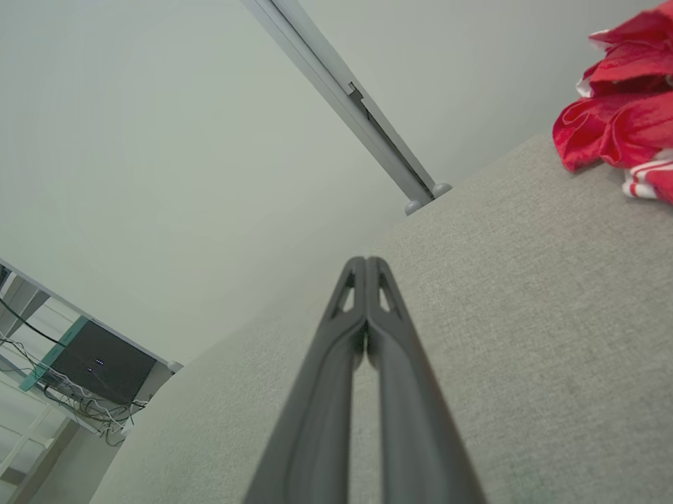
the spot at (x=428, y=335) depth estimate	24.5 centimeters
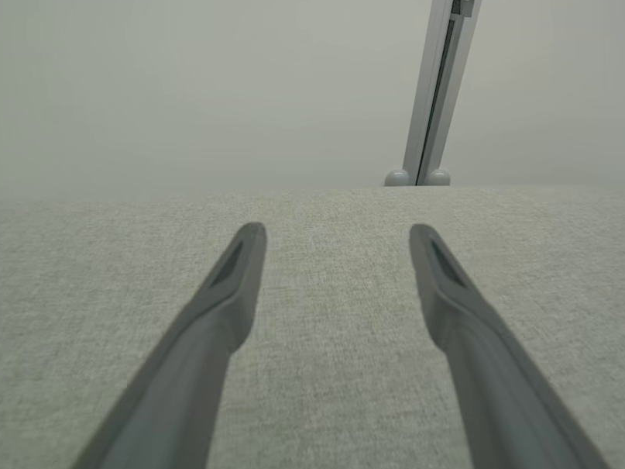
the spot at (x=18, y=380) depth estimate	14.2 centimeters
